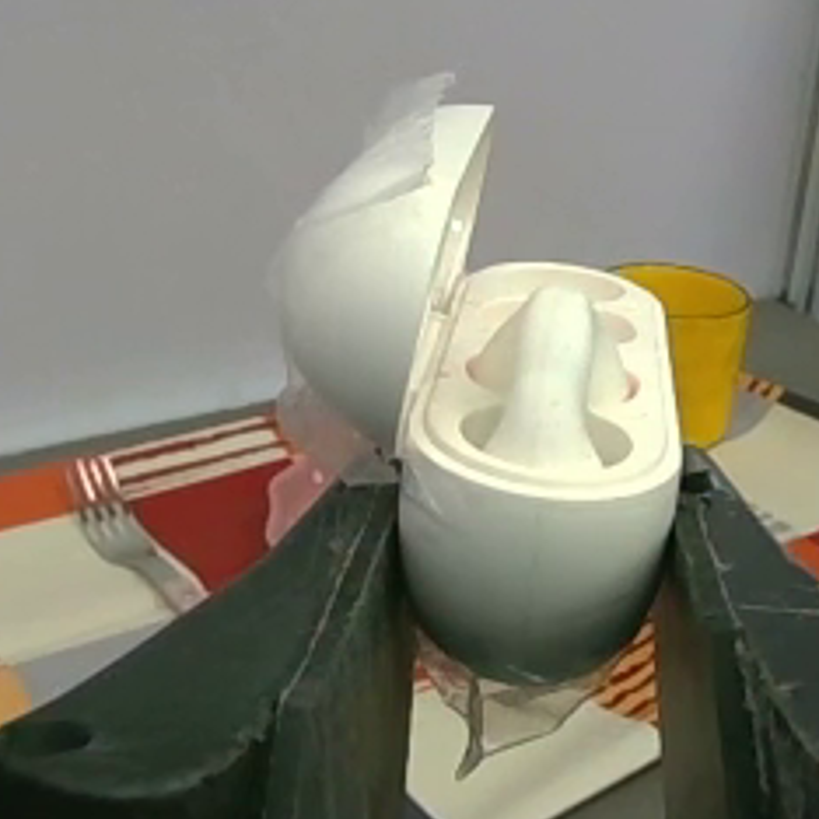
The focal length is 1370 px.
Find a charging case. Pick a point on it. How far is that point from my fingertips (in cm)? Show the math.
Where the fingertips would meet: at (534, 480), depth ≈ 14.9 cm
Charging case: at (512, 386), depth ≈ 11.9 cm
Ahead = object depth − fingertip depth = 11.9 − 14.9 = -3.0 cm
Right of the fingertips ≈ -0.2 cm
Down from the fingertips ≈ -1.2 cm
Distance = √(ahead² + right² + down²) = √((-3.0)² + (-0.2)² + (-1.2)²) = 3.2 cm
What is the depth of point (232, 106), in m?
0.757
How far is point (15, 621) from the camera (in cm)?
56.7
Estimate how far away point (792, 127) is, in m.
1.055
